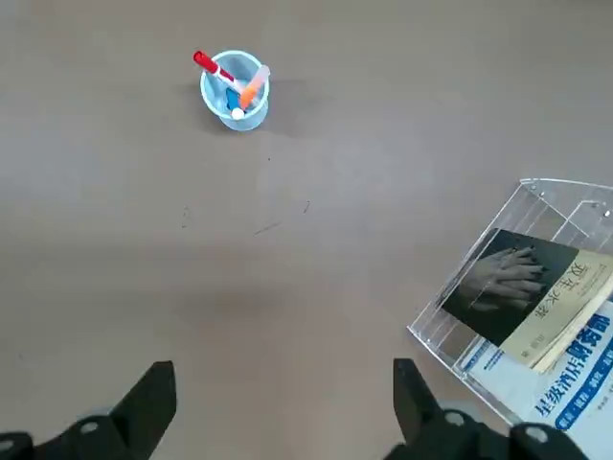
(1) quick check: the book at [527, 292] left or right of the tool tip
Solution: Right
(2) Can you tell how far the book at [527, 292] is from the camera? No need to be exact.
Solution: 49 cm
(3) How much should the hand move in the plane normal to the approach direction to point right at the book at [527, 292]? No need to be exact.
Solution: Right: 30 cm; down: 6 cm
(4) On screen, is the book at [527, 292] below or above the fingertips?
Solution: Above
